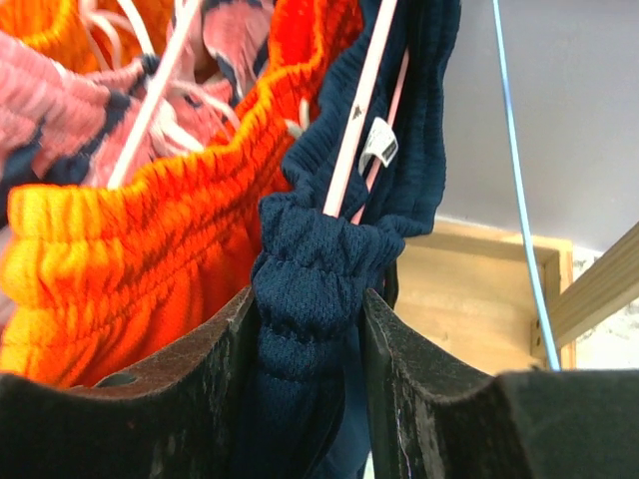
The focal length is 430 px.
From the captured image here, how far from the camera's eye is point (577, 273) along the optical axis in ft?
1.820

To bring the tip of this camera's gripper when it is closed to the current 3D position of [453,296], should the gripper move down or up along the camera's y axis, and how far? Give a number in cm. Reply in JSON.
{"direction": "down", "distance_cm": 5.5}

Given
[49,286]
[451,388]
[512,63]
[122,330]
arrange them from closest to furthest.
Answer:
[451,388] → [49,286] → [122,330] → [512,63]

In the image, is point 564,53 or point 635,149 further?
point 635,149

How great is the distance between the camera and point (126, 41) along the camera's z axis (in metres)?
0.244

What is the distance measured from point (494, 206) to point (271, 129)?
416mm

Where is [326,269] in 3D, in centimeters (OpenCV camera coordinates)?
(0.2, 1.0, 14.0)

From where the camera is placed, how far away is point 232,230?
0.195m

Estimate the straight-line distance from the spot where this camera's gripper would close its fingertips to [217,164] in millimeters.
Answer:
69

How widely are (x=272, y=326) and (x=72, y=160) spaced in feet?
0.339

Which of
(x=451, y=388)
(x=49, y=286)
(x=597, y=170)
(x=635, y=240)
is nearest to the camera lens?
(x=451, y=388)

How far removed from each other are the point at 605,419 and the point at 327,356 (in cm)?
11.4

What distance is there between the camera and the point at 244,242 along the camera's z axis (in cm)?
20.2

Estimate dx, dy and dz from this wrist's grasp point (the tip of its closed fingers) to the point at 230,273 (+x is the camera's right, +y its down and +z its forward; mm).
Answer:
(-38, -4, 46)

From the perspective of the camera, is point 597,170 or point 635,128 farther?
point 597,170

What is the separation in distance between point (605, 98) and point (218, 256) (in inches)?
14.65

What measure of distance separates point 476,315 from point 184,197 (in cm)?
46.9

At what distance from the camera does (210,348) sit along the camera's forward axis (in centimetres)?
9.1

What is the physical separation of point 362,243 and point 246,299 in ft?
0.134

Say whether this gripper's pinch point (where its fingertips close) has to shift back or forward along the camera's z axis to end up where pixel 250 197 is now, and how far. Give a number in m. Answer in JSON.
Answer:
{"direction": "forward", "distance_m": 0.052}

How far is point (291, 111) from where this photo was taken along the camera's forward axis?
23.0 cm

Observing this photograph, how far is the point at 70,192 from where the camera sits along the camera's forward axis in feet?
0.412

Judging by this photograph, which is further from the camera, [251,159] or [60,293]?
[251,159]

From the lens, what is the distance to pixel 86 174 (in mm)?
169

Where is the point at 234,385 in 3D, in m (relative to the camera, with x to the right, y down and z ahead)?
(-0.020, 0.034, 0.100)

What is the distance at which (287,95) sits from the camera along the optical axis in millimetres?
231

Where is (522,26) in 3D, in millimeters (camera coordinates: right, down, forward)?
(161, -169, 339)
